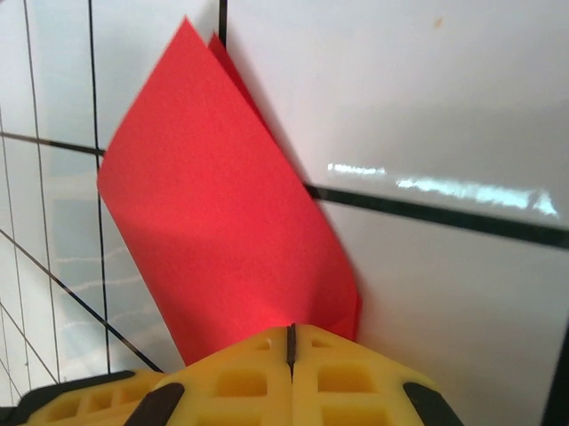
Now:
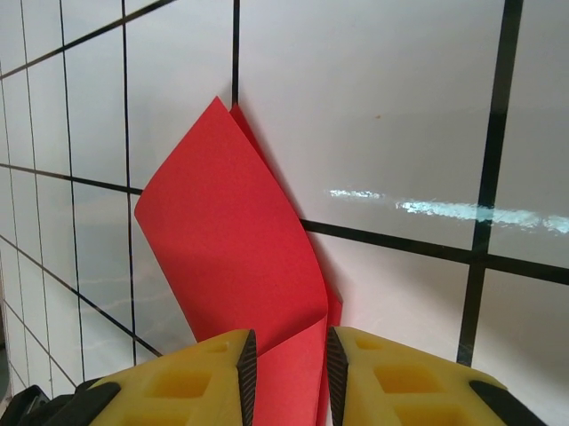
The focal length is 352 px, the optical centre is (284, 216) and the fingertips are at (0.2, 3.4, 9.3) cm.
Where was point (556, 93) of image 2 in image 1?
out of view
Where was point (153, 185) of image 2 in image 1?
[116, 143]
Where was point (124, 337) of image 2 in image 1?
[94, 323]
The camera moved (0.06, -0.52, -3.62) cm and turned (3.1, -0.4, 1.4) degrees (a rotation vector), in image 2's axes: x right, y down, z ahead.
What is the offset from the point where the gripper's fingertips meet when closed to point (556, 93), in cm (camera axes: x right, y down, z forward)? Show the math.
In image 1: out of view, so can't triangulate
Estimated depth ≈ 8.0 cm
Right of the camera = (x − centre x) × depth / focal length = (556 − 284) × 8.0 / 352 = 6.2 cm
Down from the camera = (y − centre y) × depth / focal length = (93 − 216) × 8.0 / 352 = -2.8 cm
From the fingertips = (right, down, depth) − fingertips = (6.2, -2.8, 8.0) − (0.2, 3.4, 9.3) = (6.0, -6.2, -1.3) cm
Is that point where the fingertips would close? no
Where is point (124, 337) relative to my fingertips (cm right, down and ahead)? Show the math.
In image 1: (94, 323)
Lens distortion: small
Corrected for the turn = (94, 323) rotated by (-3.1, 0.4, -1.4) degrees = (97, 348)
Parallax in x = 97 − 124 = -27 px
Pixels from centre = 97 − 284 = -187 px
Depth = (focal length × move right − pixels from centre × move ahead) / parallax = (352 × 0.06 − (-187) × (-3.62)) / (-27) = (21.12 − 676.94) / (-27) = -655.82 / (-27) = 24.3 cm
Right of the camera ≈ -11.2 cm
Down from the camera ≈ 8.4 cm
From the fingertips = (right, down, depth) − fingertips = (-11.2, 8.4, 24.3) − (0.2, 3.4, 9.3) = (-11.4, 5.0, 15.0) cm
Is that point where the fingertips would close? no
